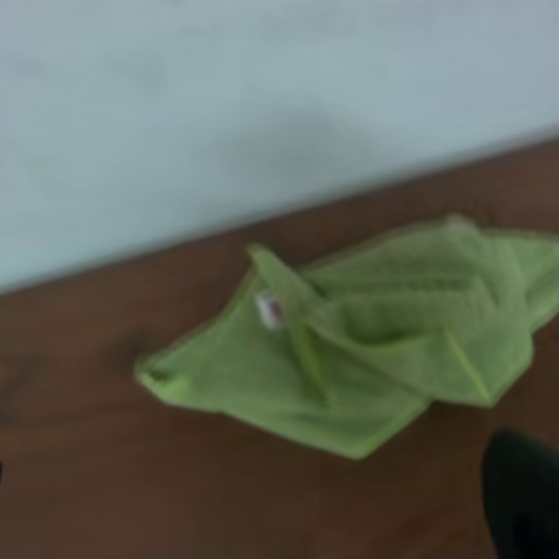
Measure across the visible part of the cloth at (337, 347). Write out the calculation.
True size ≈ 25.6 cm
Edge pixels: (137, 376), (553, 316)
Size in pixels = √((553 - 137)² + (376 - 316)²) = 420 px
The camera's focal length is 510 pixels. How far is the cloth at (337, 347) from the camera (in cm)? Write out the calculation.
Distance from the camera = focal length · true size / size in pixels = 510 · 25.6 / 420 = 31.1 cm
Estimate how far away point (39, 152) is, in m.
0.304
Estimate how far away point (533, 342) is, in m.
0.303
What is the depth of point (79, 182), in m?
0.329
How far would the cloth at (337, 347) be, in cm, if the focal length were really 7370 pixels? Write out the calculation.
Distance from the camera = focal length · true size / size in pixels = 7370 · 25.6 / 420 = 449.2 cm
